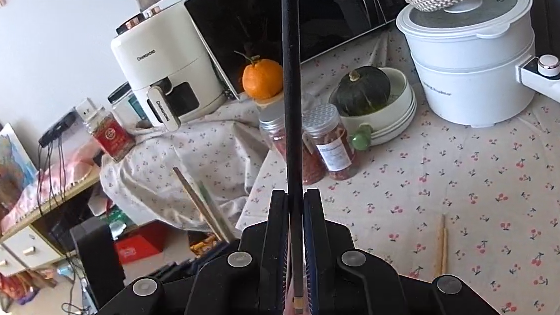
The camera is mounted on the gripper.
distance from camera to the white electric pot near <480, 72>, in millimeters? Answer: The distance from the camera to the white electric pot near <480, 72> is 373 mm.
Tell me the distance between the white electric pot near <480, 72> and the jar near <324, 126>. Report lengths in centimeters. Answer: The estimated distance from the jar near <324, 126> to the white electric pot near <480, 72> is 24.0 cm.
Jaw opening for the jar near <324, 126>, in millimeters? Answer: To grasp the jar near <324, 126>, the gripper must open about 51 mm.
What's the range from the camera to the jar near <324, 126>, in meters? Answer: Measured from the camera, the jar near <324, 126> is 0.449 m away.
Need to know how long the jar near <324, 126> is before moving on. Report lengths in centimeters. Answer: The estimate for the length of the jar near <324, 126> is 12.8 cm.
